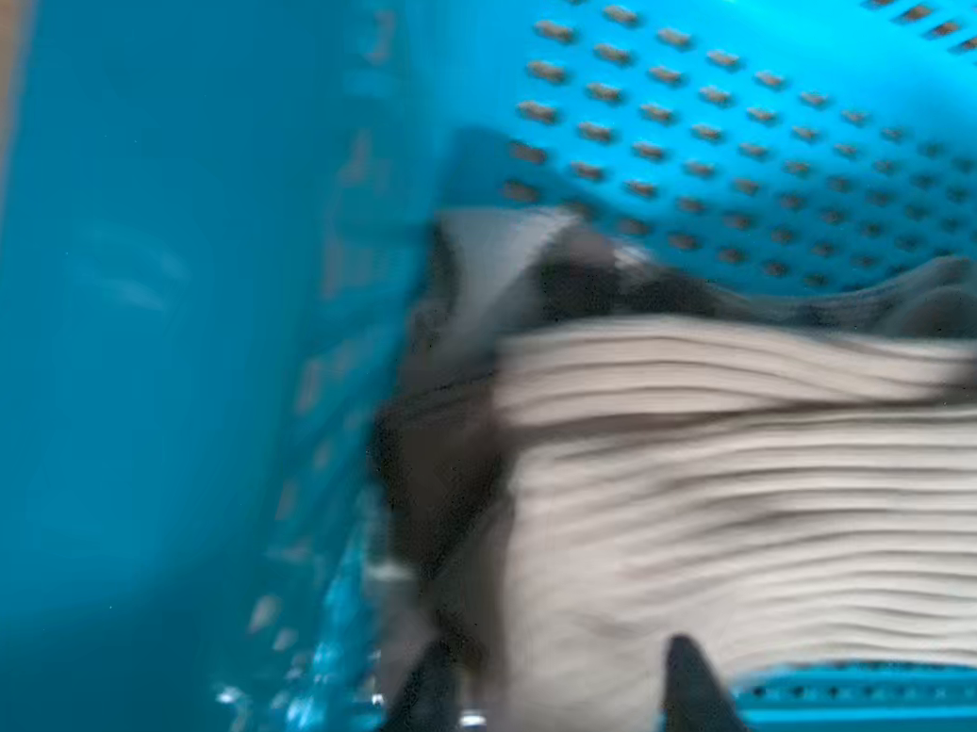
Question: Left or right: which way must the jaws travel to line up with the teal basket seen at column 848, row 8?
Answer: right

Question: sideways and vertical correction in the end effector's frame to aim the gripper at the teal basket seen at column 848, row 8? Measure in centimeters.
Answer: 8 right; 8 up

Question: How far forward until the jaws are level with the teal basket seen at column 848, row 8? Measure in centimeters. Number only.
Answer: 11

